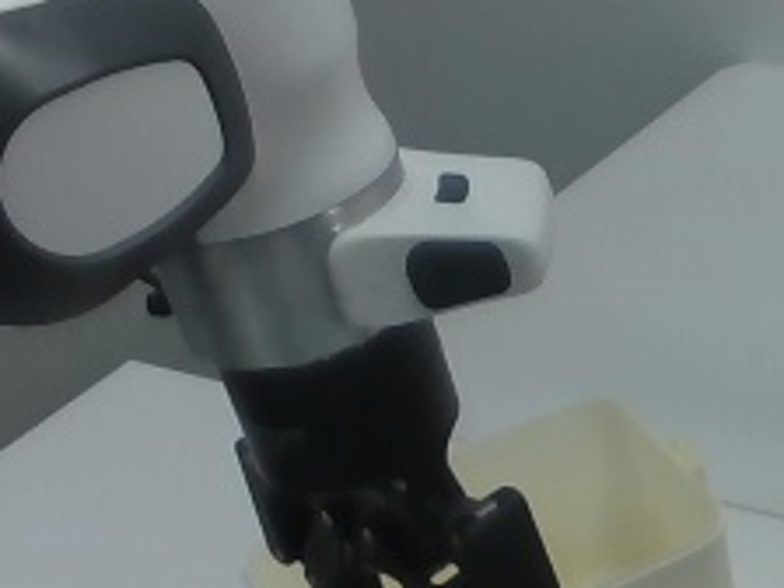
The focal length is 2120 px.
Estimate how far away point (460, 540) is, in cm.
71.1
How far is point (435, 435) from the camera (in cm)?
73.0
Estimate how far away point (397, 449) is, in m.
0.719
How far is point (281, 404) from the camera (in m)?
0.705
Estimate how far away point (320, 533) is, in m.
0.773
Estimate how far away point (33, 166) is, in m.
0.580
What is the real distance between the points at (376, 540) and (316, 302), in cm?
10.2
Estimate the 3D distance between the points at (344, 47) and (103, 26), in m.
0.092
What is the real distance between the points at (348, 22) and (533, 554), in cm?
18.8
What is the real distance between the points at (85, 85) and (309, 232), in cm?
10.2
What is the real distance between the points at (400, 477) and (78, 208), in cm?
16.8
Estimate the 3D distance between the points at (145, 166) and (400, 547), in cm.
19.1
